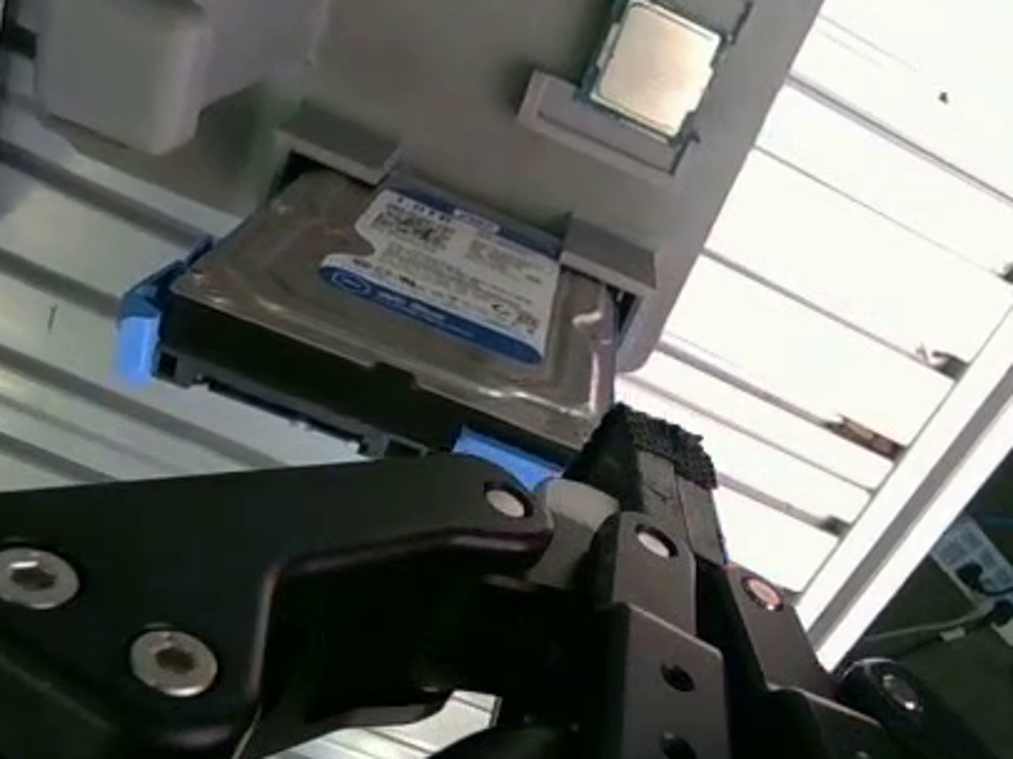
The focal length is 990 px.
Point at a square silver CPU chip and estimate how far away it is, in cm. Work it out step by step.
Location: (659, 56)
Edges: (608, 45), (704, 93)
Size in pixels = √((704 − 608)² + (93 − 45)²) = 107 px
Physical size ≈ 3.3 cm
Depth = focal length × physical size ÷ size in pixels = 990 × 3.3 ÷ 107 = 30.5 cm
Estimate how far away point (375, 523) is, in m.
0.097
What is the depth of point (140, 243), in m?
0.363
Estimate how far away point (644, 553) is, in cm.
11.8
